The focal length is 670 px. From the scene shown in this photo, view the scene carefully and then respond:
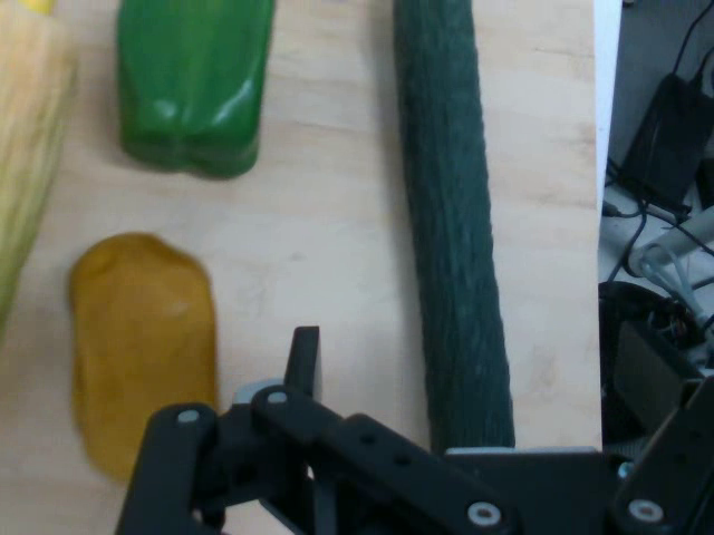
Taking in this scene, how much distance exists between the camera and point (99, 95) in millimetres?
316

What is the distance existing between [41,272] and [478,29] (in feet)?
0.820

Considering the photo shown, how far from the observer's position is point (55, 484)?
10.44 inches

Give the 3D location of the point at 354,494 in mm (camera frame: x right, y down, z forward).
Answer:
(-1, 38, 112)

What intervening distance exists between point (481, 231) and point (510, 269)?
0.125ft

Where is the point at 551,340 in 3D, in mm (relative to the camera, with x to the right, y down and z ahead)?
(92, 35, 321)

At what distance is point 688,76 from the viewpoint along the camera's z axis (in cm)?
122.7

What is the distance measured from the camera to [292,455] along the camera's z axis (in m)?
0.127

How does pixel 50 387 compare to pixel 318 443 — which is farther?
pixel 50 387

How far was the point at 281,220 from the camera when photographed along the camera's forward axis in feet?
1.032

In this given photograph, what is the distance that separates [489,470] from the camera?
0.373ft

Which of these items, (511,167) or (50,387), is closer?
(50,387)

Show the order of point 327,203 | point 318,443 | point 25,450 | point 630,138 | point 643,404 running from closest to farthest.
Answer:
point 318,443 < point 643,404 < point 25,450 < point 327,203 < point 630,138

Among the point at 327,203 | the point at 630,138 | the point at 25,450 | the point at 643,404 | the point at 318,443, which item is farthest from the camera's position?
the point at 630,138

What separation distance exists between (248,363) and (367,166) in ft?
0.367

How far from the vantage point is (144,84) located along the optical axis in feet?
0.860

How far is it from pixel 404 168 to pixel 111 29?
0.156 metres

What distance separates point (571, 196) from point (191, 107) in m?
0.194

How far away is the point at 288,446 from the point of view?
12.7 cm

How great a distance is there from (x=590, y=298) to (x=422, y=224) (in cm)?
9.5

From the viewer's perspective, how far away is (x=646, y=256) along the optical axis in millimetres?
985

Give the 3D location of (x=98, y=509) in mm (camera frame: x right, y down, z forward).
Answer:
(-101, 95, 265)

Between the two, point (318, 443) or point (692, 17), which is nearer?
point (318, 443)
